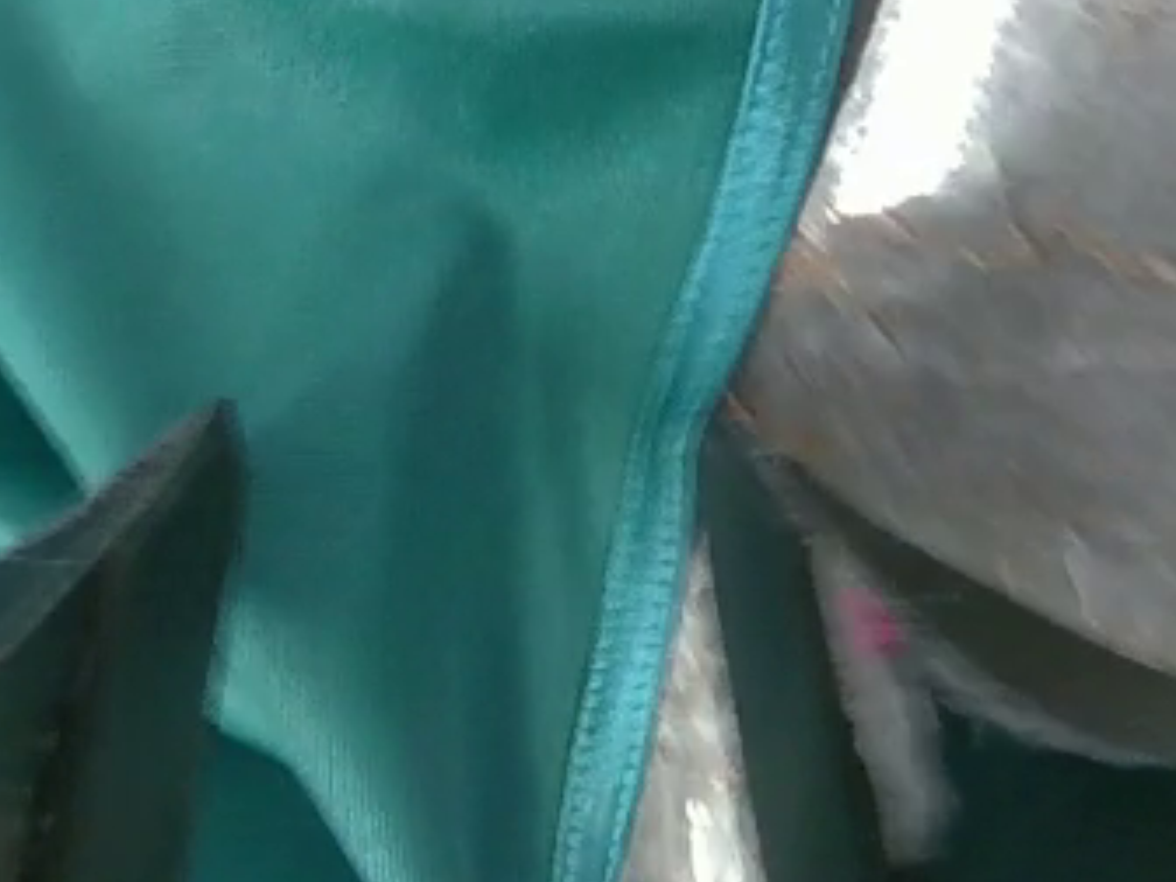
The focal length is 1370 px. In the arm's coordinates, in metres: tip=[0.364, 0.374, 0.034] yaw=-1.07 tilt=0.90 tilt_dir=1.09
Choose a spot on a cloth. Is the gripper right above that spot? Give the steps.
Cloth: at (425, 218)
Where the gripper would land: (504, 430)
Error right in the image ≈ -0.009 m
Error up in the image ≈ 0.024 m
Image right, in the arm's axes = (cos(yaw), sin(yaw)) = (cos(-1.07), sin(-1.07)) = (0.480, -0.877)
Image up, in the arm's axes = (-sin(yaw), cos(yaw)) = (0.877, 0.480)
Move = error right × image right + error up × image up = -0.009 × (0.480, -0.877) + 0.024 × (0.877, 0.480) = (0.017, 0.019) m
Target = tip + move = (0.364, 0.374) + (0.017, 0.019) = (0.381, 0.393) m
Distance to move = √(0.017² + 0.019²) = 0.025 m
Lined up (within 0.02 m)? 0.025 ≥ 0.02, so no
